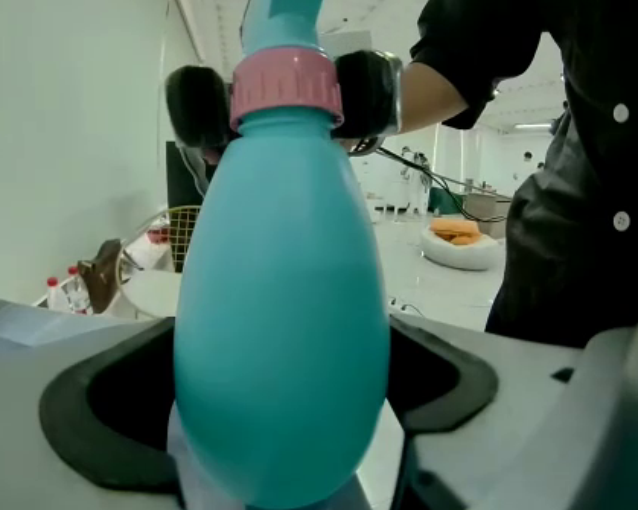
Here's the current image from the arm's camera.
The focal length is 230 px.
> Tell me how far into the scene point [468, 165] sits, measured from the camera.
Approximately 5.15 m.
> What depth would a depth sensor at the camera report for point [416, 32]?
Approximately 2.13 m.
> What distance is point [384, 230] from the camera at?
Approximately 3.84 m.
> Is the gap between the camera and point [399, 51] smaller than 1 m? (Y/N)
N.
